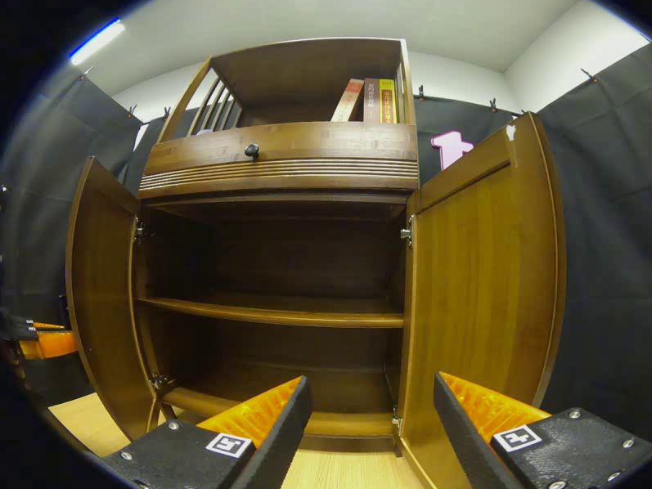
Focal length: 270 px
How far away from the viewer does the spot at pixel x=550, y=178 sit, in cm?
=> 11.3 centimetres
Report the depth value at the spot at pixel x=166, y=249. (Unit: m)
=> 0.565 metres
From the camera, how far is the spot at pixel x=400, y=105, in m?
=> 0.581 metres
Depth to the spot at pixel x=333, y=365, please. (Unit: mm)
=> 789 millimetres
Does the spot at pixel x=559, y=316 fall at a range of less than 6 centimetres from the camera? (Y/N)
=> N
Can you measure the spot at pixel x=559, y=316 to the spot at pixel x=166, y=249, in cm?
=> 70.6 centimetres
